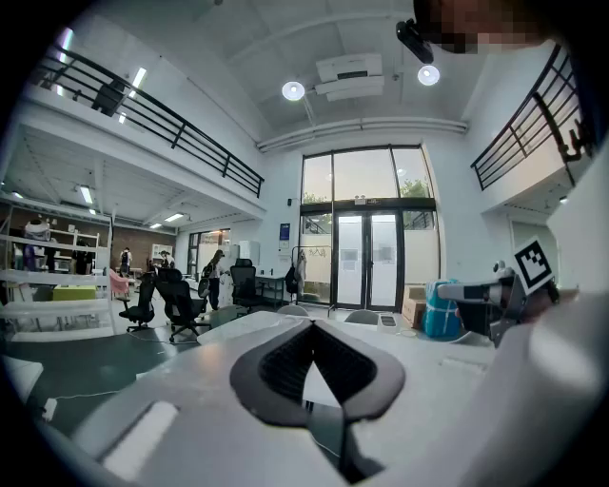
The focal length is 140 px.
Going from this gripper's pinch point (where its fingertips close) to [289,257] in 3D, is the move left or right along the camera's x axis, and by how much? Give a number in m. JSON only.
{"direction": "left", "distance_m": 0.443}

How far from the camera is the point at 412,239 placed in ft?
9.224

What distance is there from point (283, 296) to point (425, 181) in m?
4.554

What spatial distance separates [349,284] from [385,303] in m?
0.933

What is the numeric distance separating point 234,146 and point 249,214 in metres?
1.800

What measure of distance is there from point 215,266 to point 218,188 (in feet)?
5.585

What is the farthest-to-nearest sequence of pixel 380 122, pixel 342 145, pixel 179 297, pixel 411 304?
1. pixel 342 145
2. pixel 380 122
3. pixel 411 304
4. pixel 179 297

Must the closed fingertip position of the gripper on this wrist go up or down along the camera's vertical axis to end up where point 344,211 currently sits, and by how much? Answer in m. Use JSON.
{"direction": "up", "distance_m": 0.901}

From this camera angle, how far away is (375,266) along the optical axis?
304.0cm

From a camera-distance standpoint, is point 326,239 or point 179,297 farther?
point 326,239

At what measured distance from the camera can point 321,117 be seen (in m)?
3.276

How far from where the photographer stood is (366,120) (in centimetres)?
268.0

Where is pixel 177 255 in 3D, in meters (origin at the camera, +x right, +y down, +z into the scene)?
(-5.849, 0.400, 5.166)

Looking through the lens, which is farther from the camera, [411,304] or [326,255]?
[326,255]

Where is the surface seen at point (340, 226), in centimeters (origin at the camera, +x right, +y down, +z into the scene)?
(78.7, -47.6, 340.5)

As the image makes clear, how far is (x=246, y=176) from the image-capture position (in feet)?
11.324

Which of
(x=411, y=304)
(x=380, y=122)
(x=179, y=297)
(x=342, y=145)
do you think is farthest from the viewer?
(x=342, y=145)

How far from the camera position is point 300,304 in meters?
3.419

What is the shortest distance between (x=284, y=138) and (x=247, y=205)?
2.227 metres

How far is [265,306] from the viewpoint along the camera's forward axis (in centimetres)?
314.9

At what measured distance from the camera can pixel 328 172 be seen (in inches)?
143.50

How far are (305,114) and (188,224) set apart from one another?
583.7 centimetres

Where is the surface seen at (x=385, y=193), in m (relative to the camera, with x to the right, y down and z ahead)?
(1.875, -1.274, 3.089)

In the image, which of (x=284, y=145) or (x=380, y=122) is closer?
(x=380, y=122)

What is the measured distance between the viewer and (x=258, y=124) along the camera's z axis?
11.181 feet

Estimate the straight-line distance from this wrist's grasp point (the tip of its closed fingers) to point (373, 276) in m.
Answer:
3.328

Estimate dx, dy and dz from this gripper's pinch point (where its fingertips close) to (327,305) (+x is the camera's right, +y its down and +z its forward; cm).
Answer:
(47.5, 136.8, 316.7)
